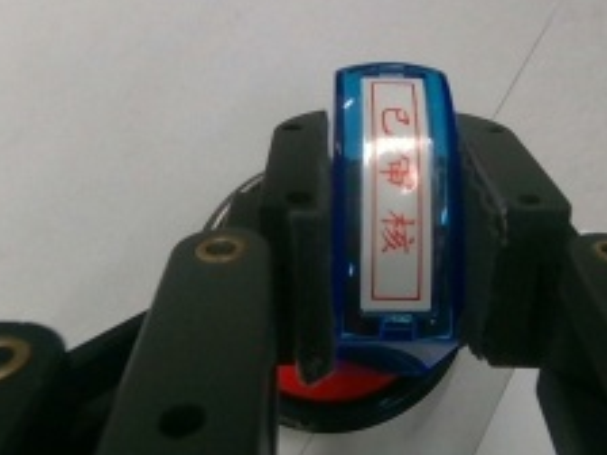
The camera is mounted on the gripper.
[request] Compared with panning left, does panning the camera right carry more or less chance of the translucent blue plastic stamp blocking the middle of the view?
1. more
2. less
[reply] 1
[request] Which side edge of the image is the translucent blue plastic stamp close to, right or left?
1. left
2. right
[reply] 2
